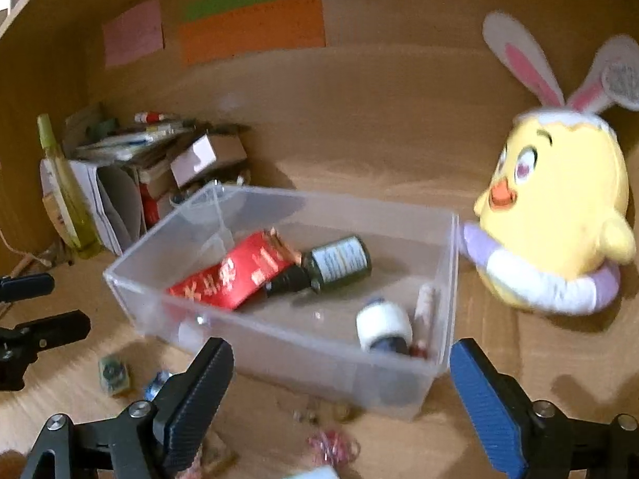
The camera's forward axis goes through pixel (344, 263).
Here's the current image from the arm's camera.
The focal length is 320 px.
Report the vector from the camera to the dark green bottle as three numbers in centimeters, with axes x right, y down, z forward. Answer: [0.1, 0.3, 27.6]
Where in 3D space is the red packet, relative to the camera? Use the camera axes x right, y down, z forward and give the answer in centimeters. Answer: [-7.5, -0.2, 29.9]
